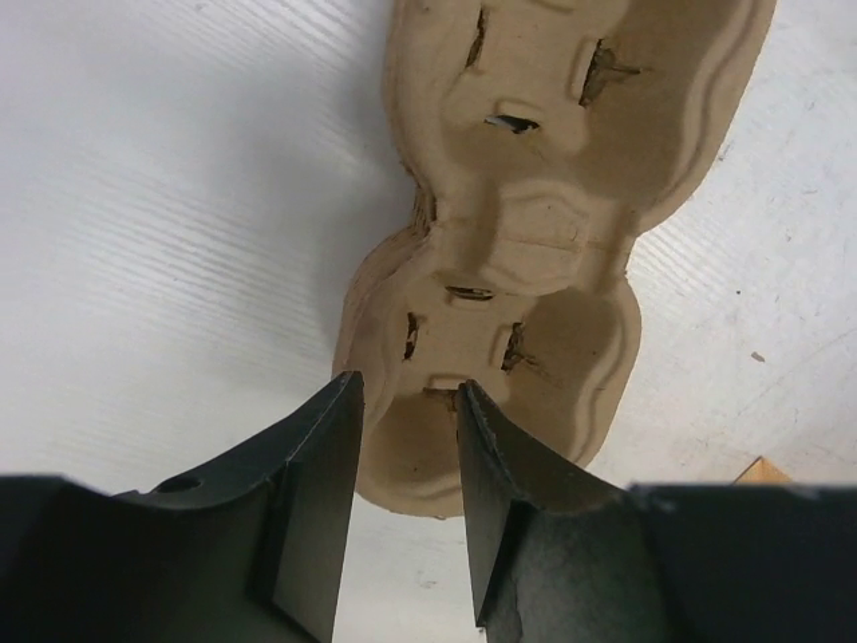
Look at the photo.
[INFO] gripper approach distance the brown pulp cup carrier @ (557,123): 8.7 cm
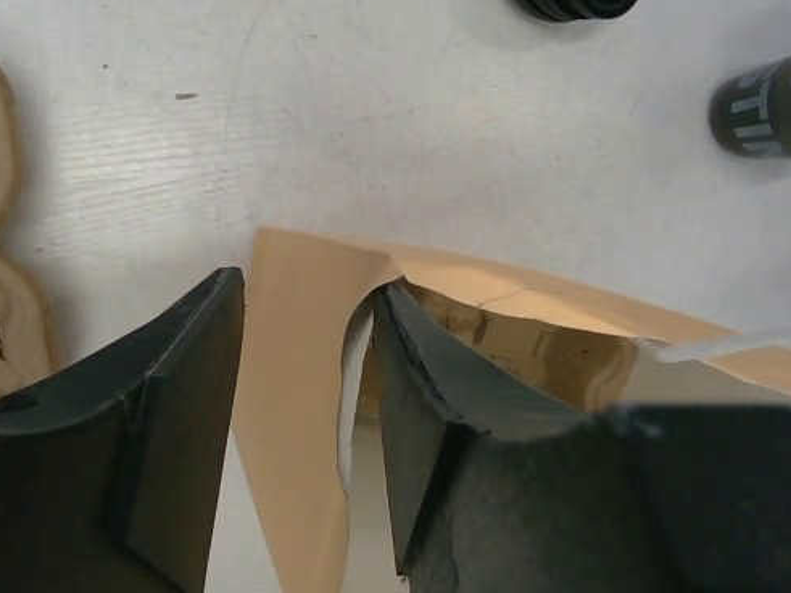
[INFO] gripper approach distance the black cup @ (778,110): 24.4 cm
